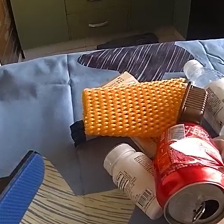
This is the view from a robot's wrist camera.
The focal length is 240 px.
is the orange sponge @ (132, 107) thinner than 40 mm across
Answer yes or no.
No.
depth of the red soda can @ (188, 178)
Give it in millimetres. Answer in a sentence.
It's roughly 169 mm from the lens.
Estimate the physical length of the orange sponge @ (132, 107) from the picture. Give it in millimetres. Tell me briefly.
Roughly 141 mm.
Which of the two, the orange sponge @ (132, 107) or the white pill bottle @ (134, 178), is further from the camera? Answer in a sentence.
The orange sponge is further away.
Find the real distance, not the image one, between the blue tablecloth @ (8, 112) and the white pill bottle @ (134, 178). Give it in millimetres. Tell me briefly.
Approximately 244 mm.
